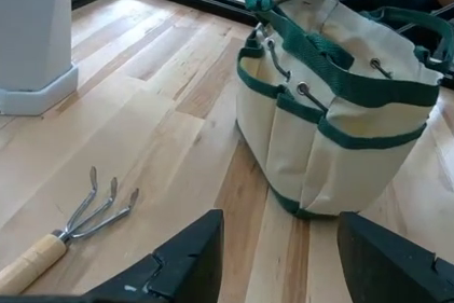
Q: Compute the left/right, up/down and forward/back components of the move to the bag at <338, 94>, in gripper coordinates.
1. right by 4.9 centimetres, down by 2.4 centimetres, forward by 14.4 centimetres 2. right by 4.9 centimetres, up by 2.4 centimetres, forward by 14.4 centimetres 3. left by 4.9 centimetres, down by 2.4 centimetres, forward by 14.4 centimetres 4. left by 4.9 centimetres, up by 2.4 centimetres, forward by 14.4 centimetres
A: 2
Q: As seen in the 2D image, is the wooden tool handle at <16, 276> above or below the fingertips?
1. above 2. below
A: 2
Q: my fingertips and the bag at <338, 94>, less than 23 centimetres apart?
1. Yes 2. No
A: 1
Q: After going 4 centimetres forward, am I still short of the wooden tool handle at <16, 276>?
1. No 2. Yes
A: 2
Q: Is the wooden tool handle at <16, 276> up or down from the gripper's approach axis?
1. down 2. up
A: 1
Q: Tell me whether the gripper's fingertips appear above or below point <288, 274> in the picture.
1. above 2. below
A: 1
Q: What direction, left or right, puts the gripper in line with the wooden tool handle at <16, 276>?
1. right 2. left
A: 2
